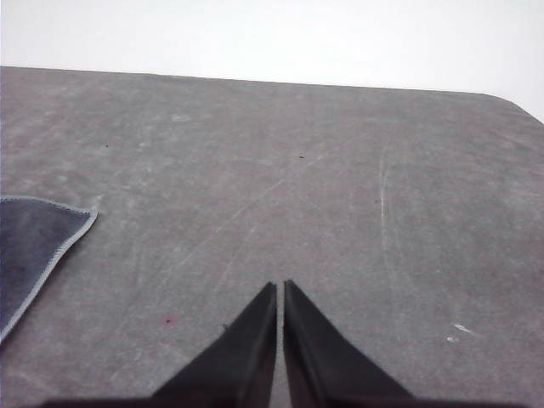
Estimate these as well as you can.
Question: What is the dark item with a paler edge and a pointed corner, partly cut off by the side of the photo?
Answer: A cloth

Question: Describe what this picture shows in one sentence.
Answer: A mostly empty grey tabletop with some scuffs and a small reddish mark, a dark cloth partly in view on the left, and the dark gripper at the bottom.

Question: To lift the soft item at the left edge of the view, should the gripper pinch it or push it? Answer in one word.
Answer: Pinch

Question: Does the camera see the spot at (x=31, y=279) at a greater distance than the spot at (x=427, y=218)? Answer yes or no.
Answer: no

